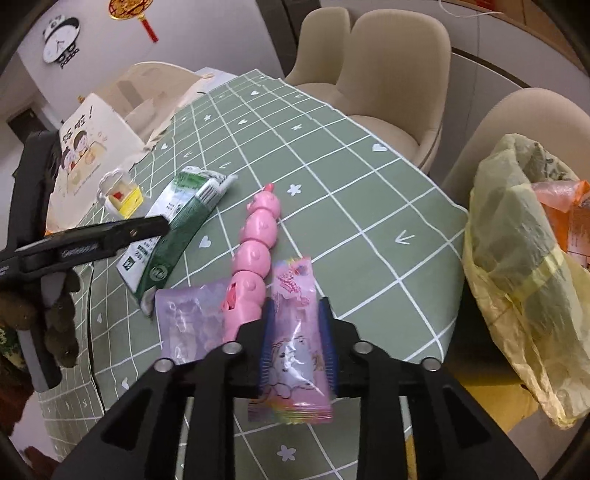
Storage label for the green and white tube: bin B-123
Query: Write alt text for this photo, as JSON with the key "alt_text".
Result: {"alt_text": "A black gripper reaches over a table with a green checked cloth, holding a pink packet near a pink segmented object and a green and white tube, with beige chairs behind."}
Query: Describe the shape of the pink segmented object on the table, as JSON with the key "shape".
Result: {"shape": "a long row of rounded, bead-like segments"}
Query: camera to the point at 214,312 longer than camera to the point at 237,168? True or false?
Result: false
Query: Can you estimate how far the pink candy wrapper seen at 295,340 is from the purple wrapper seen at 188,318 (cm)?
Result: about 11.6 cm
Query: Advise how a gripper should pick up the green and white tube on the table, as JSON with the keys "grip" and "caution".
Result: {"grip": "Close the jaws gently across the middle of the tube's body", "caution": "Avoid squeezing hard, since the contents could be forced out"}
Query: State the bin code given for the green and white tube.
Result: B-123
